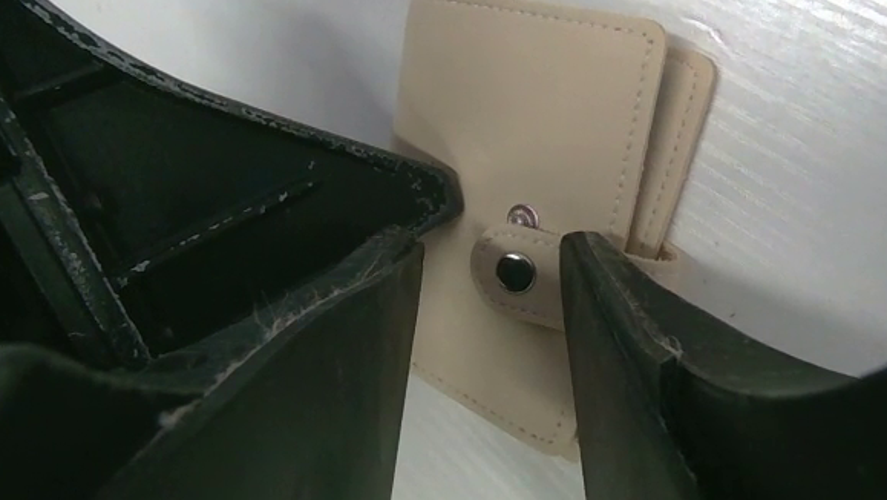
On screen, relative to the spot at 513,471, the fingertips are higher.
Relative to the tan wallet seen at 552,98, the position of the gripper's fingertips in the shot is lower.
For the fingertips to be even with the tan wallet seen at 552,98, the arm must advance 3.7 centimeters.
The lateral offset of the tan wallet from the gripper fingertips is 1.5 centimeters to the right.
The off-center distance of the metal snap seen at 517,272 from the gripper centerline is 0.7 centimeters to the right.
